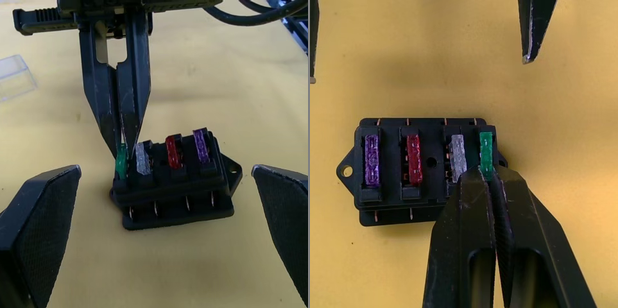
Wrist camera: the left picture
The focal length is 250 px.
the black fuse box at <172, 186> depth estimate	0.133 metres.
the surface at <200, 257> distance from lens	0.130 metres.
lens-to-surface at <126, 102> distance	0.123 metres.
